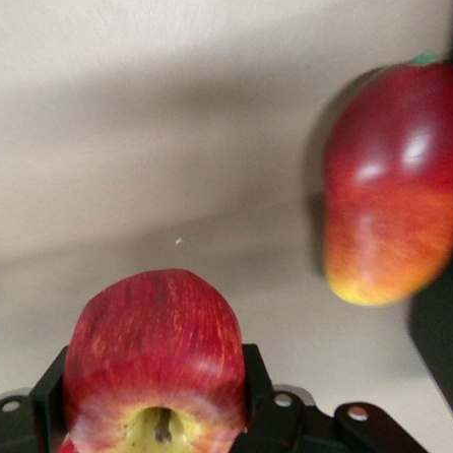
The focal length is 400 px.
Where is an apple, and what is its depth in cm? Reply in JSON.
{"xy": [154, 374], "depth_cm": 12.0}
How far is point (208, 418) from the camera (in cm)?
12.4
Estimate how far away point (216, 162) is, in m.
0.214
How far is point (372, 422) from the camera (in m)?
0.100
